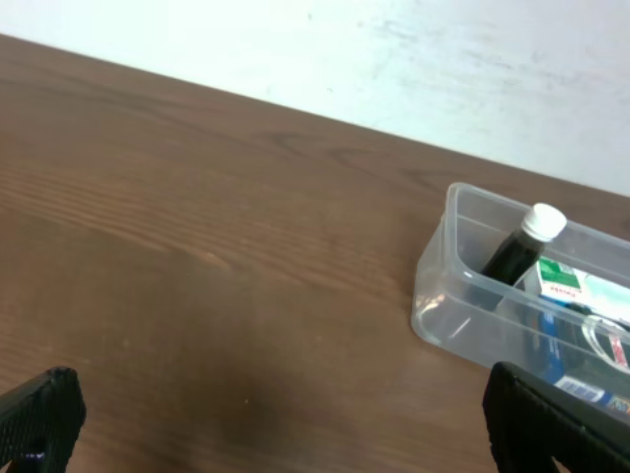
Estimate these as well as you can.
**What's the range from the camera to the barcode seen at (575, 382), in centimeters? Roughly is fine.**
Somewhere near 35cm.

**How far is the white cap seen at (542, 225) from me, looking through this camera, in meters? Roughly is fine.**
0.36m, roughly.

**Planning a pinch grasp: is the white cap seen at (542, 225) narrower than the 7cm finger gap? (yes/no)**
Yes

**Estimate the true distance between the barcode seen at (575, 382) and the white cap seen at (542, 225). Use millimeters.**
I get 134mm.

